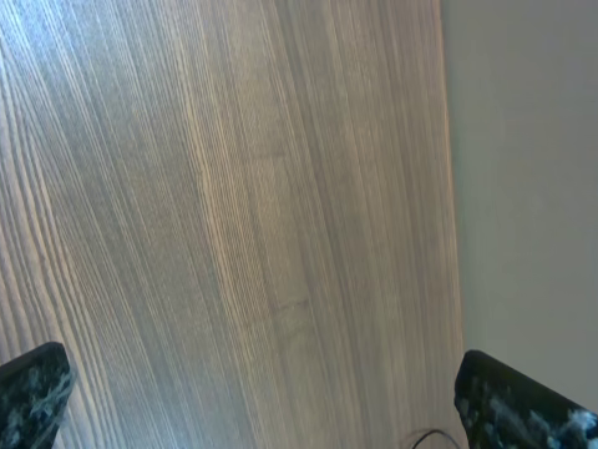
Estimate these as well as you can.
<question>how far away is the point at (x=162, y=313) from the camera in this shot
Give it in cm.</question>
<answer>About 36.0 cm from the camera.</answer>
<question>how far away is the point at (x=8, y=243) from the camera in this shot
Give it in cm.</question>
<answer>About 28.3 cm from the camera.</answer>
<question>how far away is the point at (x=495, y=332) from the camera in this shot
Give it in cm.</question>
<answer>About 63.2 cm from the camera.</answer>
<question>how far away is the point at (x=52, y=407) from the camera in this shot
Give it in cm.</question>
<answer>About 8.4 cm from the camera.</answer>
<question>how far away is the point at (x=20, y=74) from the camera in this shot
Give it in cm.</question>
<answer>About 27.7 cm from the camera.</answer>
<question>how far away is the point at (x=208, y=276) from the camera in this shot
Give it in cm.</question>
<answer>About 38.4 cm from the camera.</answer>
